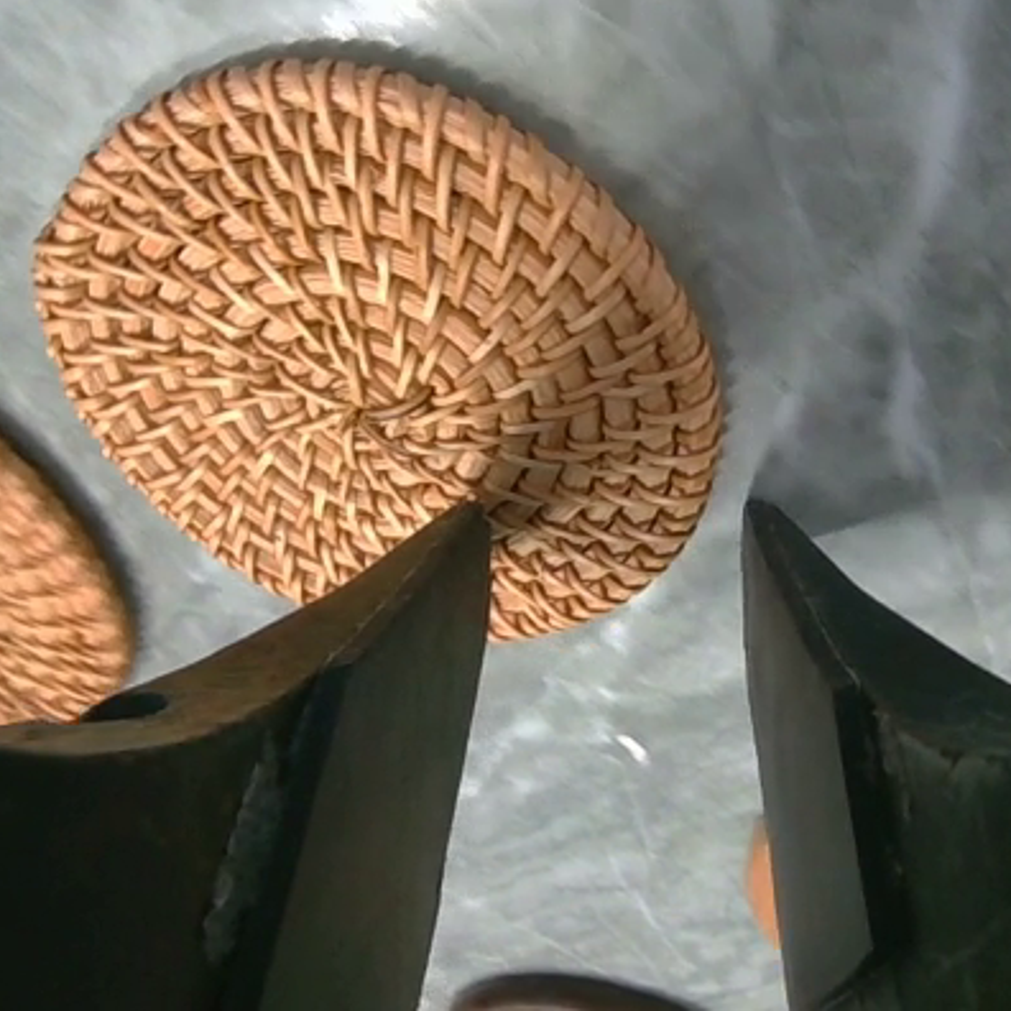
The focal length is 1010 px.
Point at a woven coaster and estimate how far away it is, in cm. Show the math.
Pixel: (343, 310)
Edges: (113, 136), (657, 571)
Span in pixels = sqrt((657 - 113)^2 + (571 - 136)^2) = 697 px
Actual span ≈ 9.4 cm
Depth = focal length * actual span / span in pixels = 1010 * 9.4 / 697 = 13.6 cm
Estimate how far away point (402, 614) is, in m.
0.098
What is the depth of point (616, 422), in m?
0.136
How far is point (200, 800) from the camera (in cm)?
5.6
